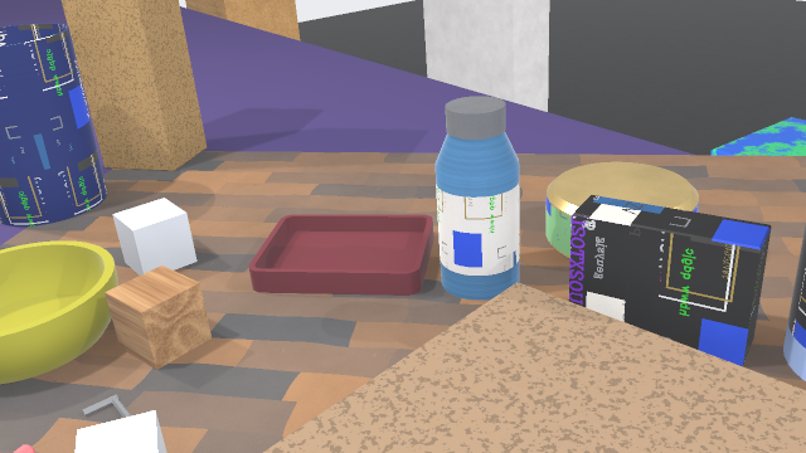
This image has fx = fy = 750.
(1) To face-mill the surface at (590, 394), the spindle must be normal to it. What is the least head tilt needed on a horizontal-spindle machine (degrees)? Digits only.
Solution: 90
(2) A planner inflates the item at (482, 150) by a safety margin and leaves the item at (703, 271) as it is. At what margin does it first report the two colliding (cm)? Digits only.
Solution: 4
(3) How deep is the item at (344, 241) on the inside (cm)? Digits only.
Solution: 1
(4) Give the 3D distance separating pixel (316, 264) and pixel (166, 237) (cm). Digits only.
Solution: 9
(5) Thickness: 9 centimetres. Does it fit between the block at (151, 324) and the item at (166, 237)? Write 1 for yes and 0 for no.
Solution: 0
